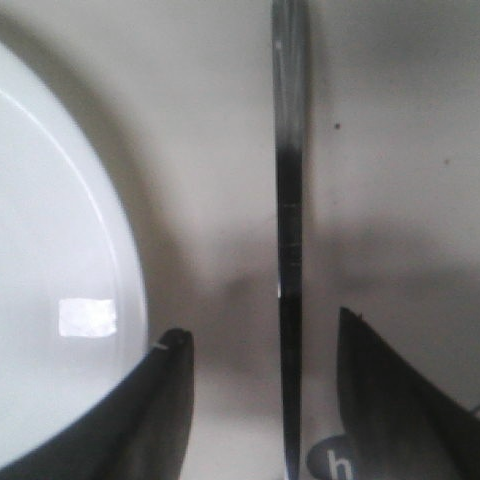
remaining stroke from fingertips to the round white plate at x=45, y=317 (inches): 1.2
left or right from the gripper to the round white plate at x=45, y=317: left
